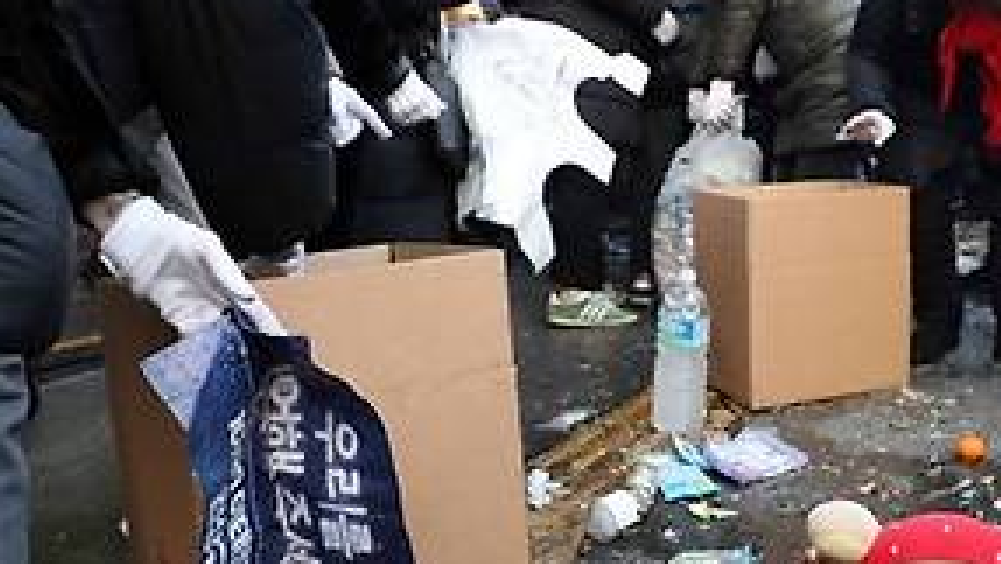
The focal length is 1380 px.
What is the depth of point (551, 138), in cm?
264.4
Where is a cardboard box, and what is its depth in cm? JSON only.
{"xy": [418, 401], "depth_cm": 150.4}
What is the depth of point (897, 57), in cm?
274.3
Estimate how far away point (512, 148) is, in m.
2.619
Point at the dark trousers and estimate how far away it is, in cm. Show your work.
Position in the image: (589, 194)
Opposite edges: (568, 289), (617, 89)
Size in the image = √((617 − 568)² + (289 − 89)²) = 206 px
Physical size ≈ 50.8 cm
Depth = focal length × physical size ÷ size in the image = 1380 × 50.8 ÷ 206 = 340.3 cm
